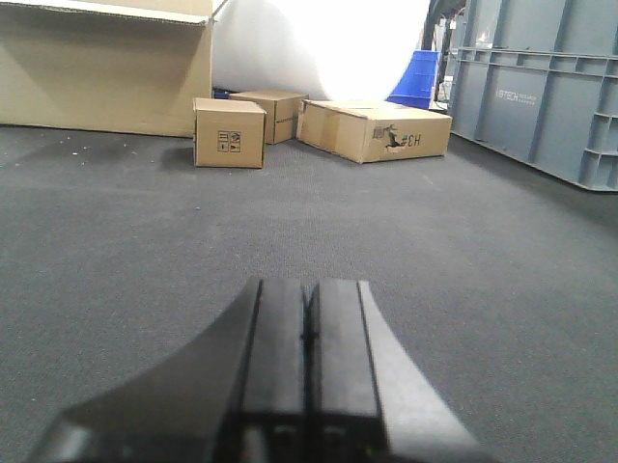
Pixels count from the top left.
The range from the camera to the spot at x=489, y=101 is 111.0 centimeters.
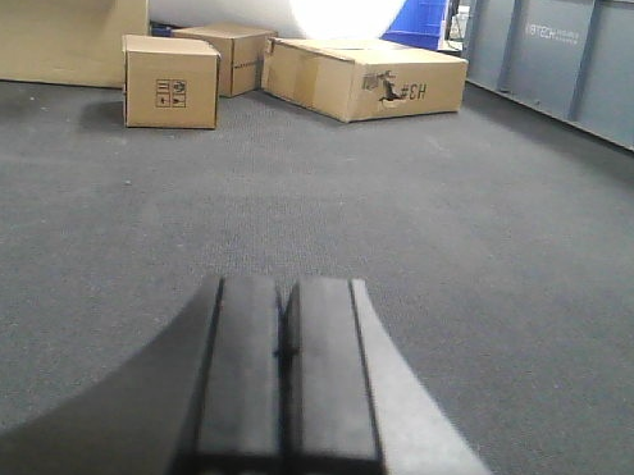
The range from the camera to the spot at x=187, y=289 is 42.2 centimeters.
